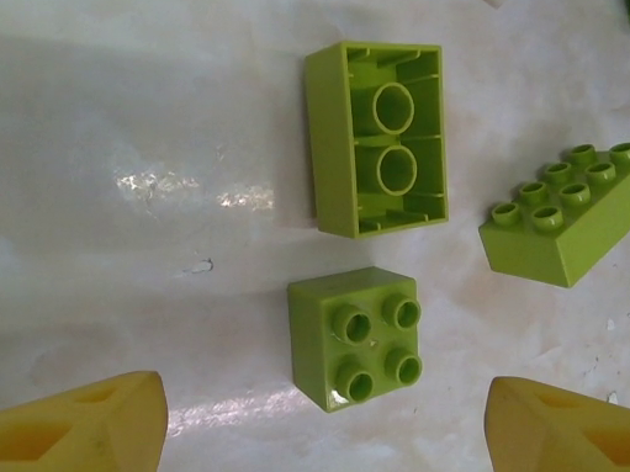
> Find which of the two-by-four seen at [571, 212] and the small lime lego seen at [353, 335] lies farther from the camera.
The two-by-four.
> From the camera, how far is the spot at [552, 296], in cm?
20.1 cm.
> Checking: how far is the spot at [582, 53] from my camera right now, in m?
0.192 m.
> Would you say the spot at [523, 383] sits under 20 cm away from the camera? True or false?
True.
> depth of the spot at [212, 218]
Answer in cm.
12.6 cm.
